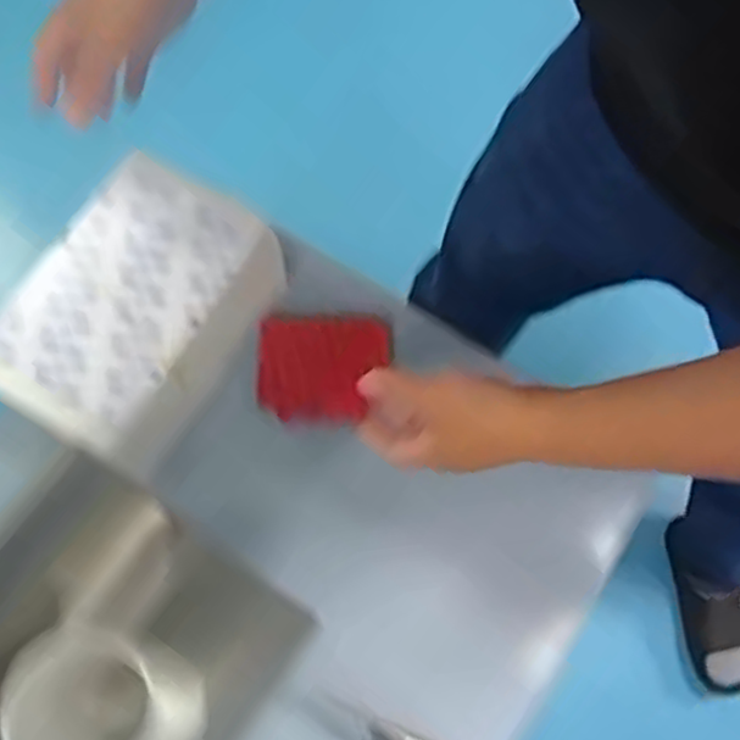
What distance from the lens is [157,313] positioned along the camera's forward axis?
631 millimetres

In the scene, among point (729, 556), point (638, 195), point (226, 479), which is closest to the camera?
point (638, 195)

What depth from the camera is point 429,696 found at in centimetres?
61.7

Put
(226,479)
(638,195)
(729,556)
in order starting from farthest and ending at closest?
1. (729,556)
2. (226,479)
3. (638,195)

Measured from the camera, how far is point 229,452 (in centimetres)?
70.5

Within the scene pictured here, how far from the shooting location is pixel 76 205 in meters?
2.451

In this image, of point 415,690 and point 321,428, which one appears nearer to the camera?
point 415,690

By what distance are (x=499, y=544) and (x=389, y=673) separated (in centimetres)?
13.0

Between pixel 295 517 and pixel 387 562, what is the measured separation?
0.273 ft

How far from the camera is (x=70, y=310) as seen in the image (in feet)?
2.083

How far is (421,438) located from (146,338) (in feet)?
0.739

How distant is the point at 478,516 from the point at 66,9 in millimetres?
468

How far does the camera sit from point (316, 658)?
2.130 feet

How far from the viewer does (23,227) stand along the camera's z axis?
2387 mm

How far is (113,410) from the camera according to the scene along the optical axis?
611 mm

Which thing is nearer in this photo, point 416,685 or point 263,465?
point 416,685

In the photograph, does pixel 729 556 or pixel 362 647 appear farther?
pixel 729 556

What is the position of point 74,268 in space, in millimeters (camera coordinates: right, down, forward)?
(-222, -75, 648)

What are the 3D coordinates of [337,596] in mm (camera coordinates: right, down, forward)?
(-26, 179, 660)

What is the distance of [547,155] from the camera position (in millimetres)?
654

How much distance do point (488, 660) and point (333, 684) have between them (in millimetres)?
119

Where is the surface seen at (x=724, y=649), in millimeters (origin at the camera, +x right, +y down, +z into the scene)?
(483, 381, 1125)

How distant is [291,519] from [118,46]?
1.204ft
